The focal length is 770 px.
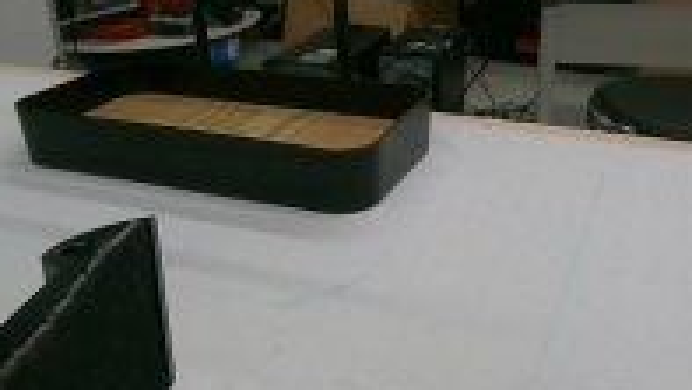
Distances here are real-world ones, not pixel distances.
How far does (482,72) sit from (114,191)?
98.65 inches

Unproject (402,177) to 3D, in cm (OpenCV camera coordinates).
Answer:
(2.7, -0.8, 36.1)

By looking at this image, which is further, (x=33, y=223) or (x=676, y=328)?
(x=33, y=223)

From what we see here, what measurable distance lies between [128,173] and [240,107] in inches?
3.42

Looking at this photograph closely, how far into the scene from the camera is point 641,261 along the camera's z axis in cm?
28.7

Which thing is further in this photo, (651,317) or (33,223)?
(33,223)

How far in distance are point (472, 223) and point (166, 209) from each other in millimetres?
135

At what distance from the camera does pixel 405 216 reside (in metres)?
0.331

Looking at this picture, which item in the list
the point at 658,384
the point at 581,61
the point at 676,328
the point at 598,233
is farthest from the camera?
the point at 581,61

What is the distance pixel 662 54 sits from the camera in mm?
1796

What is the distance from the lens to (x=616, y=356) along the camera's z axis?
234 mm

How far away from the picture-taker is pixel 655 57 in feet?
5.915

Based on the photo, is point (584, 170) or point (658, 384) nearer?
point (658, 384)

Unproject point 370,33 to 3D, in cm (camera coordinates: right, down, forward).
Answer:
(6.4, -40.1, 192.3)

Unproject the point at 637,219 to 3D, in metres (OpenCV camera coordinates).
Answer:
(0.124, 0.011, 0.317)

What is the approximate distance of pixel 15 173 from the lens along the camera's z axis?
0.393m

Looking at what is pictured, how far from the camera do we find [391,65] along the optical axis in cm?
179.7

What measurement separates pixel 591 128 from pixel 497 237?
2.939ft

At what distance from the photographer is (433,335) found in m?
0.249

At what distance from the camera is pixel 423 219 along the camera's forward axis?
1.069ft

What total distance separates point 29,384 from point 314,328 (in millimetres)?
193

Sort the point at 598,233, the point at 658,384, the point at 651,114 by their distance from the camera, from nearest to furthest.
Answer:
the point at 658,384 < the point at 598,233 < the point at 651,114

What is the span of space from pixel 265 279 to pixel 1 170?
0.186 metres
